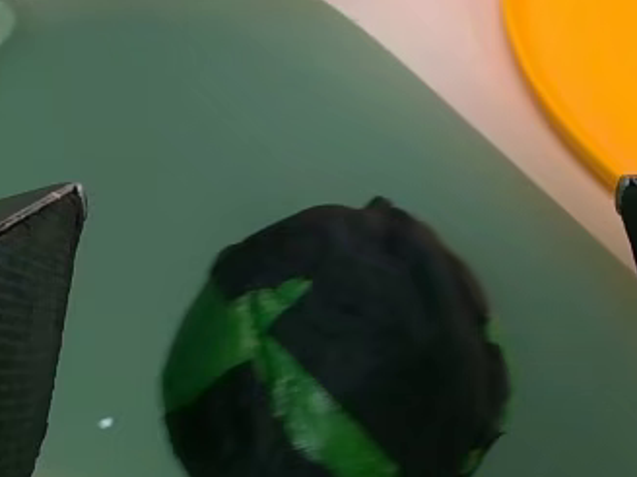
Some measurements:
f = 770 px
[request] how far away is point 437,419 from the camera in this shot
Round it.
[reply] 13cm or so.
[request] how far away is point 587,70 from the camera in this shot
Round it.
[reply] 23cm or so.
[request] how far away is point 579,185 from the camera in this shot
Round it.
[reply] 21cm or so.
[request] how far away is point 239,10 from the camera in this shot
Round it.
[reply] 24cm or so.
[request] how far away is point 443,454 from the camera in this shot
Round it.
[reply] 13cm or so.
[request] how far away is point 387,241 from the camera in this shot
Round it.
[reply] 14cm or so.
